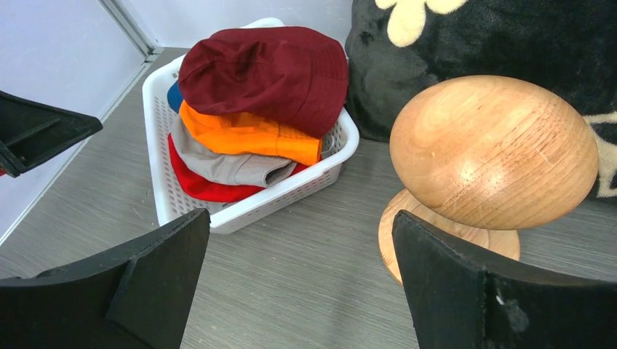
Is the orange hat at <236, 134> positioned right of where the gripper is? (yes/no)
Answer: No
Would you say the maroon hat at <266, 72> sits to the right of the claw? (yes/no)
Answer: No
To close up the space between the gripper and the white basket at <234, 214>, which way should the gripper move sideways?
Answer: Left
